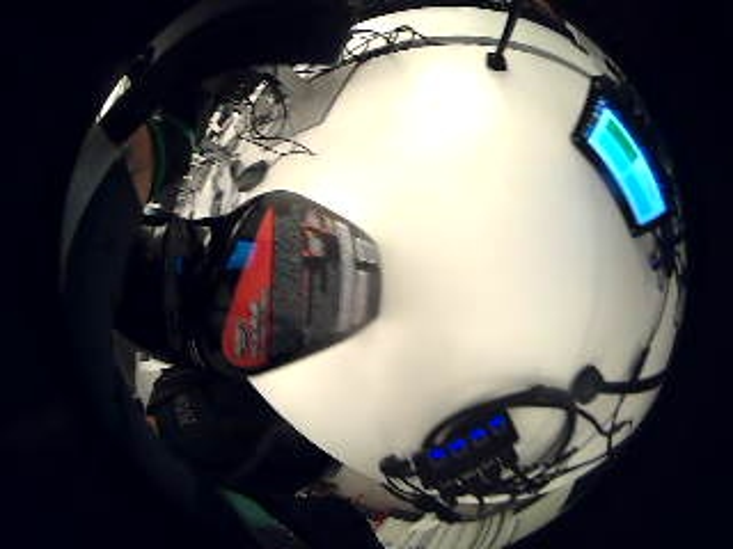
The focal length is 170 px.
1. How far apart are the surface at [459, 341] and the surface at [376, 170] in real space, point to point? Measure in m. Tell me briefly.
Looks like 0.193 m.
2. How far back from the surface at [450, 202] is the surface at [376, 170] along the optical axis? Measure in m. Tell me briefly.
0.039 m.
3. Given 0.2 m, is the surface at [250, 147] nearer the camera than that?
No.
4. From the surface at [431, 277], how far is the surface at [450, 202]? Measure in m. Tell me briefly.
I get 0.070 m.
5. Checking: how far is the surface at [459, 341] from my camera right now? Measure in m. Tell me briefly.
Maybe 0.129 m.
